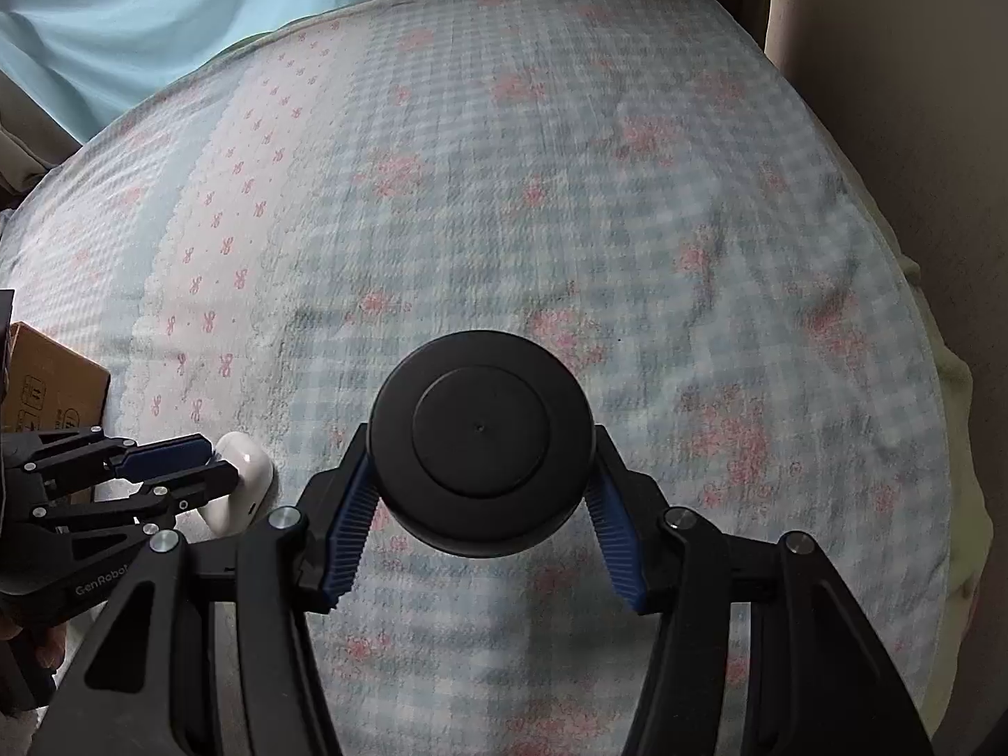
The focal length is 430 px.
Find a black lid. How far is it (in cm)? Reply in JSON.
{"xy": [480, 440], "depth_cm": 9.2}
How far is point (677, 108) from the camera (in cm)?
25.8
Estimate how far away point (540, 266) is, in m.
0.224
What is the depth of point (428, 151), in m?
0.276
